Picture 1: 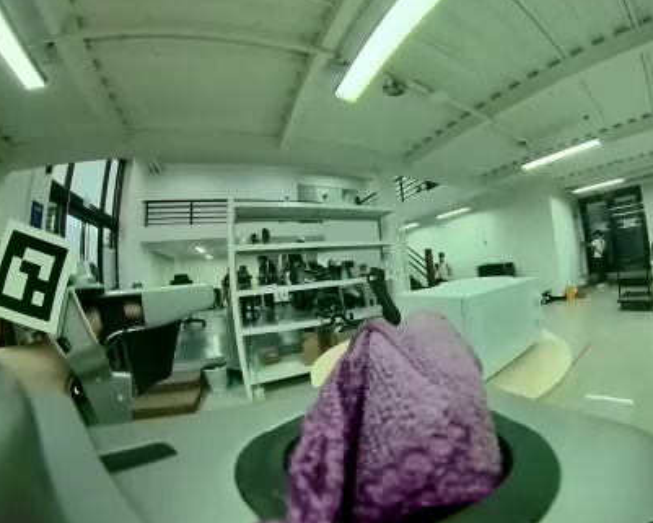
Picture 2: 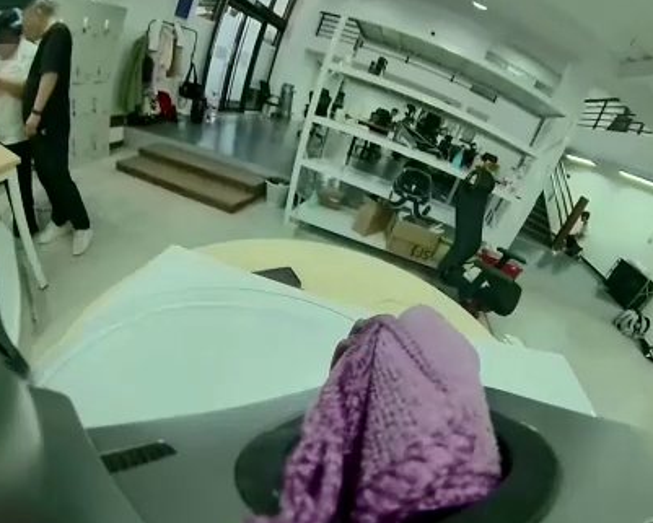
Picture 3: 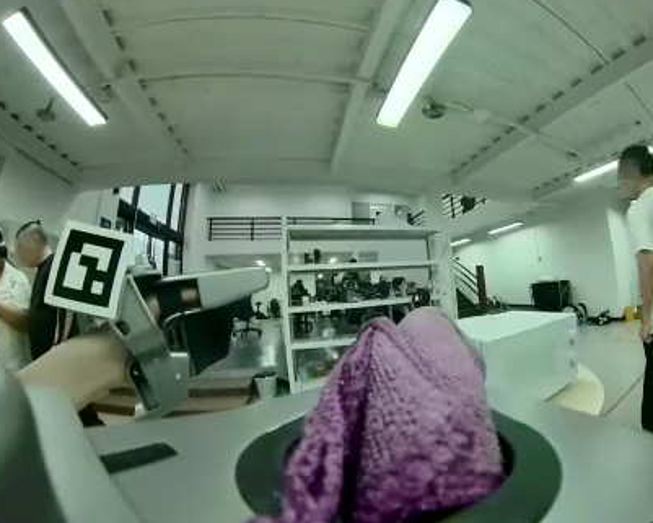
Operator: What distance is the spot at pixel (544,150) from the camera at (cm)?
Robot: 236
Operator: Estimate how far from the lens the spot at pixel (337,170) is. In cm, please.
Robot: 333
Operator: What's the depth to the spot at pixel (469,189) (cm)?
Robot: 354
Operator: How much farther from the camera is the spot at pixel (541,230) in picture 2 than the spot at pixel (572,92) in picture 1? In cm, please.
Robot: 253
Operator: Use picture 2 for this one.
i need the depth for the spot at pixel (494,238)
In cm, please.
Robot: 200
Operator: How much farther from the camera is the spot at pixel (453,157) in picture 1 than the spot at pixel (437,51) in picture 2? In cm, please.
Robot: 215
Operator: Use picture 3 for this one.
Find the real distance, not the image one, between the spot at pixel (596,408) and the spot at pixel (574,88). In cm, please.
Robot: 272
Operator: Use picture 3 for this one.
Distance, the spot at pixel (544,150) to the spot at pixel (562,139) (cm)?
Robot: 35
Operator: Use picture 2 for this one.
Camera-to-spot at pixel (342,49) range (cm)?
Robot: 625
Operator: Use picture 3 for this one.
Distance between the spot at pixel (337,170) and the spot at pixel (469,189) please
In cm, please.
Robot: 224
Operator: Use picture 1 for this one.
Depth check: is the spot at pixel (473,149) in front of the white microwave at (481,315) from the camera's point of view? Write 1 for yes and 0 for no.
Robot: 0
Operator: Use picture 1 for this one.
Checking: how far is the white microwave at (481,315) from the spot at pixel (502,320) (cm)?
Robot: 11
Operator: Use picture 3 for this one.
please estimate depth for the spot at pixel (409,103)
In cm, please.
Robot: 160
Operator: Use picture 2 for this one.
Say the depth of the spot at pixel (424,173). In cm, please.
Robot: 199
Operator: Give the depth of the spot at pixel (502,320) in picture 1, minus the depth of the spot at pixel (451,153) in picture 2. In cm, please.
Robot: -153
